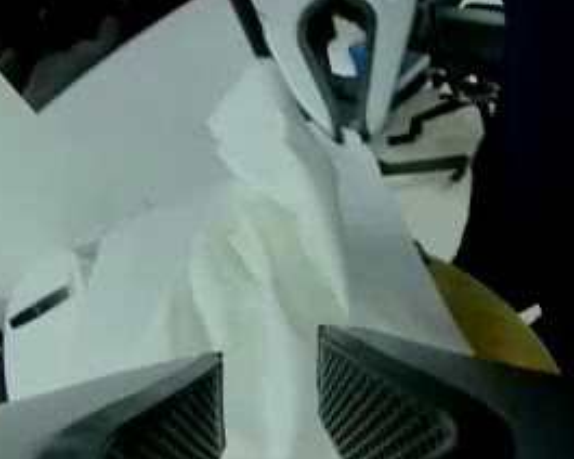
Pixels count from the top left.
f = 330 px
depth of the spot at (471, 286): 0.364 m
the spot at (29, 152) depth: 0.798 m
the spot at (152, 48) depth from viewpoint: 0.828 m
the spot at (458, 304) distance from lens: 0.360 m
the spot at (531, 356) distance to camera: 0.300 m
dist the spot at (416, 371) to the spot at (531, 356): 0.331 m
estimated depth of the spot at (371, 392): 0.086 m
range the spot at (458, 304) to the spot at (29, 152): 1.104 m
